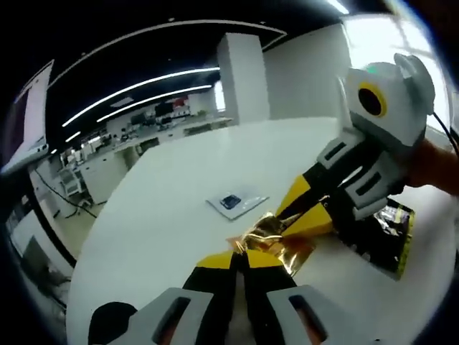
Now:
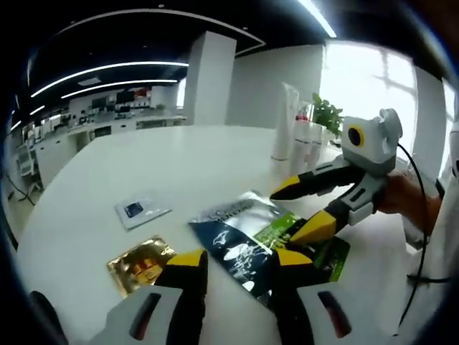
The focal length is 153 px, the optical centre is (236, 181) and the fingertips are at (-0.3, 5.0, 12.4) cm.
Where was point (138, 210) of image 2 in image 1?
[236, 201]
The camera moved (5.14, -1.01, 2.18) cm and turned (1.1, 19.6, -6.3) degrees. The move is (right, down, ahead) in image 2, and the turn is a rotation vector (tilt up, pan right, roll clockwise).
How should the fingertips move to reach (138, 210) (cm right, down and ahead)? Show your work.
In image 1: (236, 201)
Lens distortion: too large to triangulate
Depth ≈ 15.5 cm
Right of the camera ≈ -11.9 cm
Down from the camera ≈ 3.5 cm
From the fingertips = (right, down, depth) − fingertips = (-11.9, 3.5, 15.5) − (-0.3, 5.0, 12.4) = (-11.6, -1.5, 3.1) cm
Between the fingers? no
